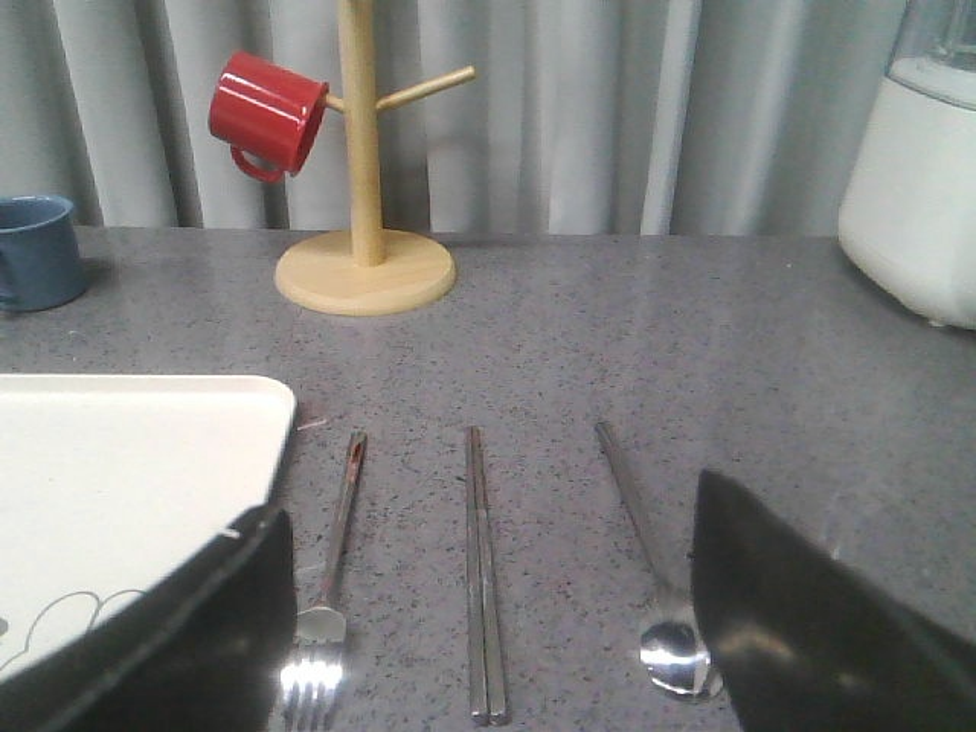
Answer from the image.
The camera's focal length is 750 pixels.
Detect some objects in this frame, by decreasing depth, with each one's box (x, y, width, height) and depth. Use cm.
- gray curtain: [0, 0, 904, 235], 66.0 cm
- wooden mug tree: [274, 0, 202, 316], 61.2 cm
- blue mug: [0, 195, 87, 116], 55.0 cm
- red mug: [209, 52, 120, 131], 53.9 cm
- white tray: [0, 375, 296, 304], 40.0 cm
- silver spoon: [596, 421, 127, 281], 32.4 cm
- metal chopstick: [467, 427, 42, 299], 30.8 cm
- silver fork: [279, 432, 87, 300], 30.7 cm

